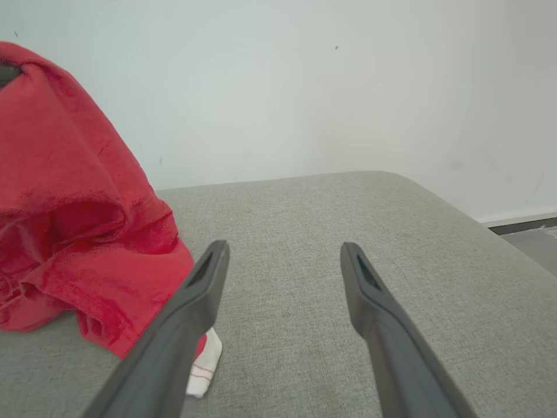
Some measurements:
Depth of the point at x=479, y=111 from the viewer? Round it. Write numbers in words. Twenty-seven inches
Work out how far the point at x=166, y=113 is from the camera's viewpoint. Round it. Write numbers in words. Twenty-three inches
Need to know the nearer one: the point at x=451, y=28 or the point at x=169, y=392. The point at x=169, y=392
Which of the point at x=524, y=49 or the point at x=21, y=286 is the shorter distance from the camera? The point at x=21, y=286
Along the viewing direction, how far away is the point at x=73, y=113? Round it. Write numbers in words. Seven inches
